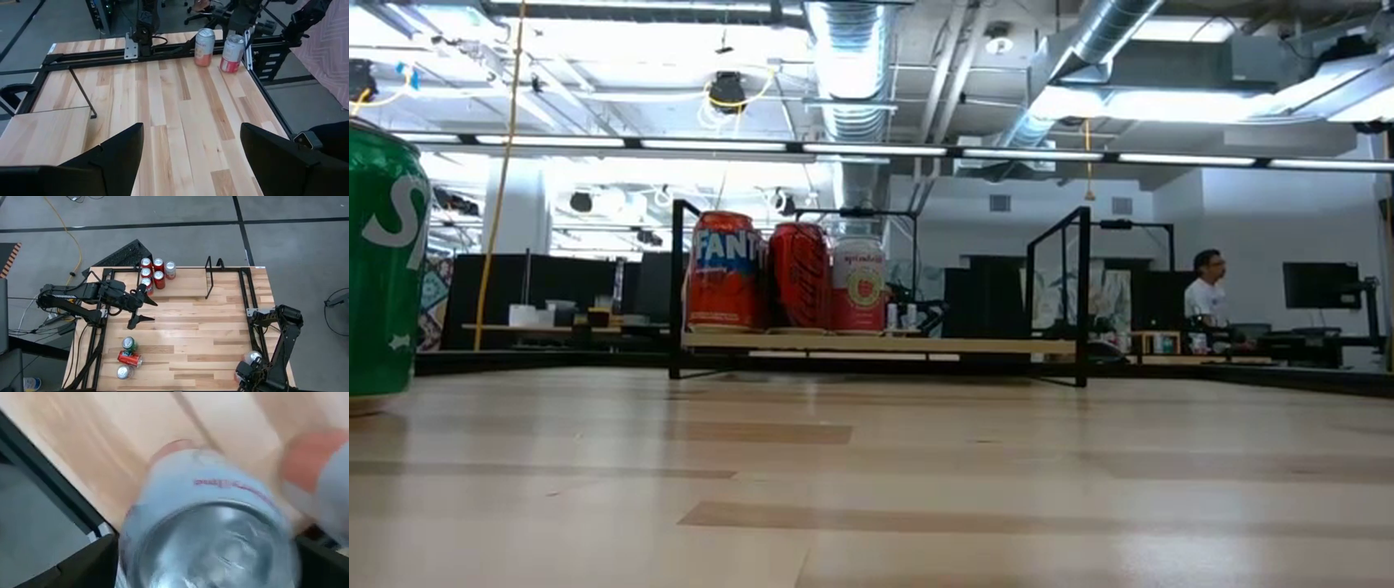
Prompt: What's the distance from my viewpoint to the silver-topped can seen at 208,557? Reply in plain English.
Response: Approximately 8.7 centimeters.

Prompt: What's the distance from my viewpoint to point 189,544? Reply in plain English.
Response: Approximately 8.5 centimeters.

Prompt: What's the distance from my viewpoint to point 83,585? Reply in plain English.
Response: Approximately 7.1 centimeters.

